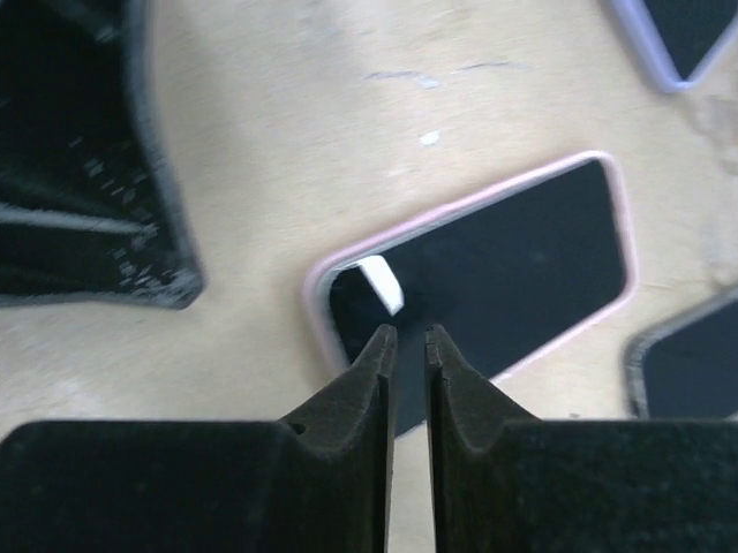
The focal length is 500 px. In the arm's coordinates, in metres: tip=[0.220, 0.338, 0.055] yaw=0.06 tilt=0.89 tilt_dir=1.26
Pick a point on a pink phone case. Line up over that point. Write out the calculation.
Pink phone case: at (319, 277)
Going straight down, the gripper lands at: (359, 313)
Error right in the image ≈ -0.017 m
Error up in the image ≈ 0.015 m
Image right, in the arm's axes = (cos(yaw), sin(yaw)) = (cos(0.06), sin(0.06)) = (0.998, 0.060)
Image up, in the arm's axes = (-sin(yaw), cos(yaw)) = (-0.060, 0.998)
Move = error right · image right + error up · image up = -0.017 · (0.998, 0.060) + 0.015 · (-0.060, 0.998) = (-0.018, 0.014) m
Target = tip + move = (0.220, 0.338) + (-0.018, 0.014) = (0.202, 0.352) m
Distance to move = √((-0.018)² + 0.014²) = 0.023 m
Lined up before moving (within 0.02 m)? 0.023 ≥ 0.02, so no
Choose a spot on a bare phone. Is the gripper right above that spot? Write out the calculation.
Bare phone: at (721, 354)
Going straight down, the gripper lands at: (359, 313)
Error right in the image ≈ 0.208 m
Error up in the image ≈ -0.035 m
Image right, in the arm's axes = (cos(yaw), sin(yaw)) = (cos(0.06), sin(0.06)) = (0.998, 0.060)
Image up, in the arm's axes = (-sin(yaw), cos(yaw)) = (-0.060, 0.998)
Move = error right · image right + error up · image up = 0.208 · (0.998, 0.060) + (-0.035) · (-0.060, 0.998) = (0.210, -0.022) m
Target = tip + move = (0.220, 0.338) + (0.210, -0.022) = (0.430, 0.316) m
Distance to move = √(0.210² + (-0.022)²) = 0.211 m
Lined up (within 0.02 m)? 0.211 ≥ 0.02, so no
